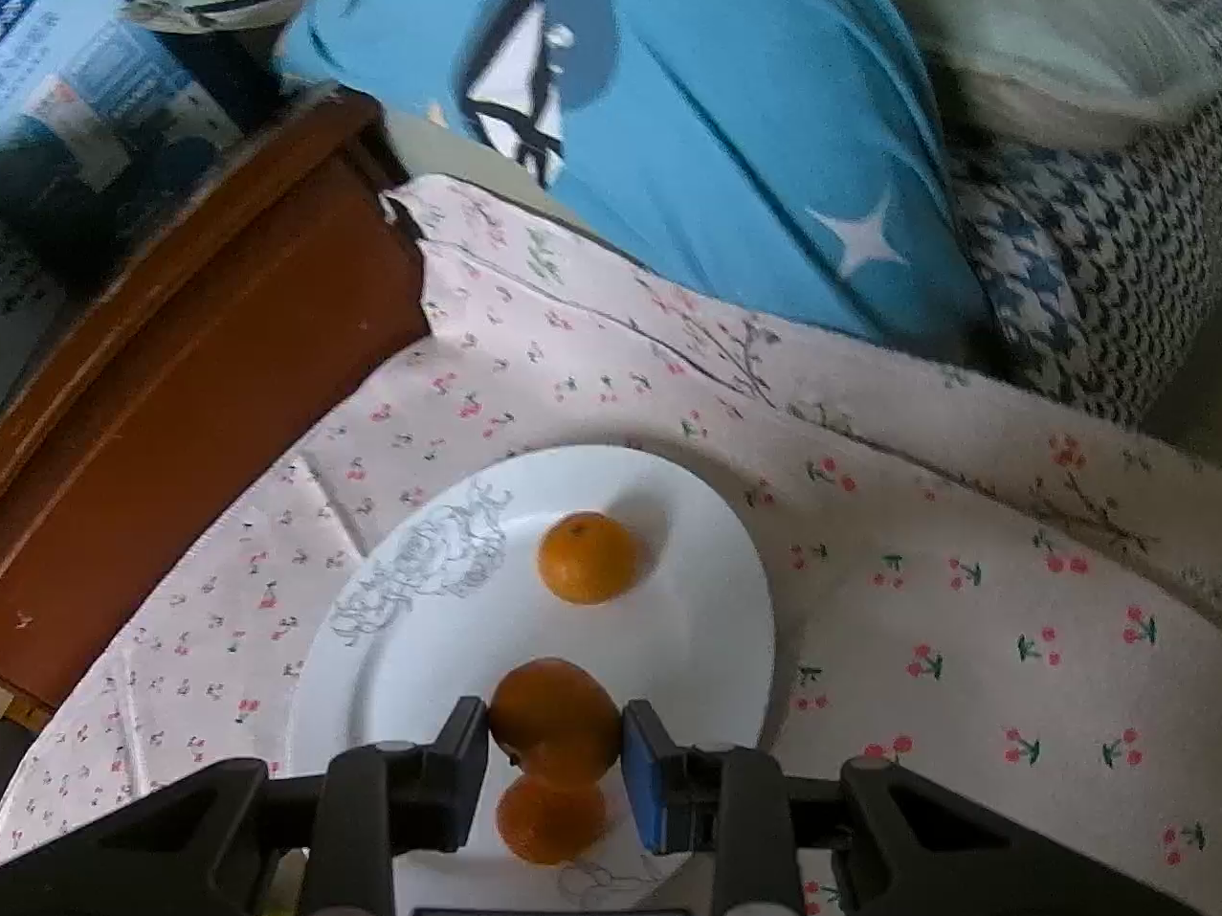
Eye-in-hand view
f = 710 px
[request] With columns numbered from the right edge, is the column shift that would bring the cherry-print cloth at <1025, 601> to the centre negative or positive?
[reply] Positive.
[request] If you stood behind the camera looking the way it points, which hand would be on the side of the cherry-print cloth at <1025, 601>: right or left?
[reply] Right.
